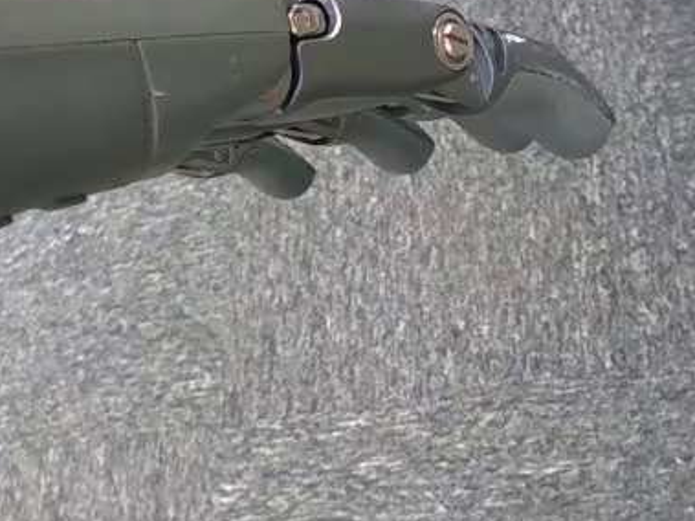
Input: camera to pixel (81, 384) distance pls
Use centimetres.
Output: 94.3
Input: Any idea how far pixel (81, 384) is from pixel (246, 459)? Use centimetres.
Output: 26.4
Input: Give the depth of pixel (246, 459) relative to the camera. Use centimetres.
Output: 79.4
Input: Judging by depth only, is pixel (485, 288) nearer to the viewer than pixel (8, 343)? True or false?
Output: true
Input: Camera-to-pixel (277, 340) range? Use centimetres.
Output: 84.0
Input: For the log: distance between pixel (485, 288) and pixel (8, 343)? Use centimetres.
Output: 63.6
